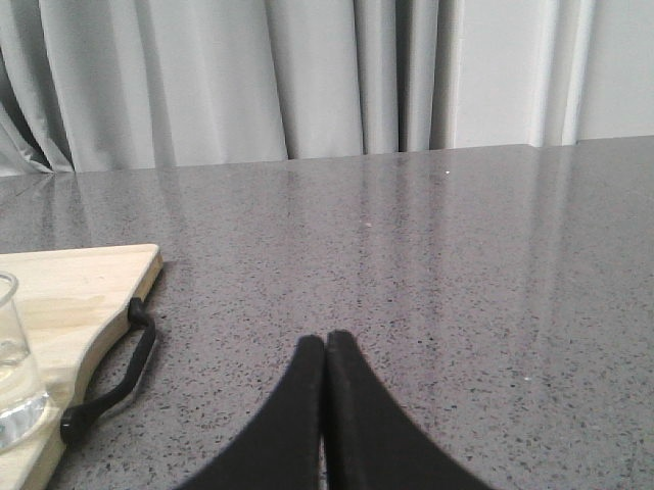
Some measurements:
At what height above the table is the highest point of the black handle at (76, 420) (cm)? About 1.6 cm
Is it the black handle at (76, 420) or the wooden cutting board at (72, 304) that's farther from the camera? The wooden cutting board
